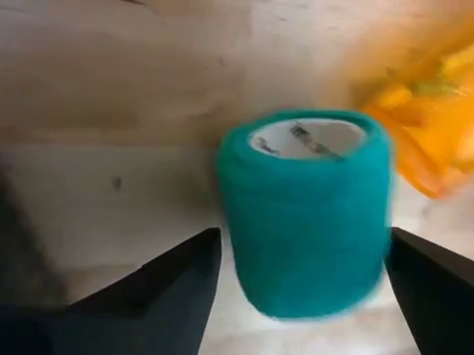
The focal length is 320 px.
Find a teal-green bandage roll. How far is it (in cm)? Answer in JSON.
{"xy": [304, 161], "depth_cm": 7.3}
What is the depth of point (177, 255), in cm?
8.0
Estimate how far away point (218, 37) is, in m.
0.084
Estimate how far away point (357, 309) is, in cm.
17.1
